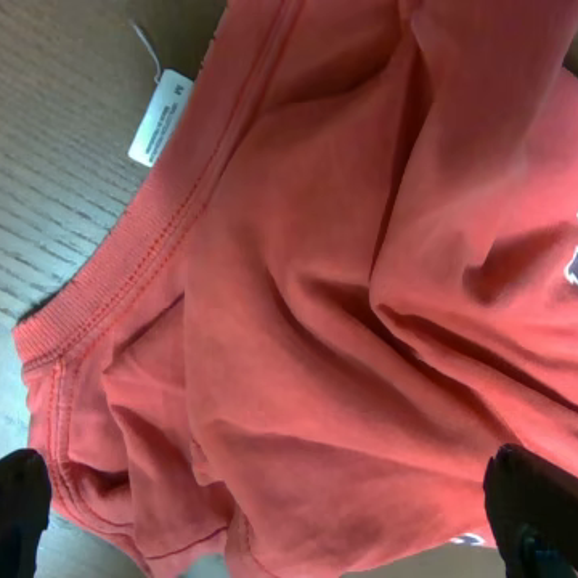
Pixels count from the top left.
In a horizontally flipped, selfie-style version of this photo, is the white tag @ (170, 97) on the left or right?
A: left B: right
B
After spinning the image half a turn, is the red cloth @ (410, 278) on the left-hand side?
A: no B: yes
B
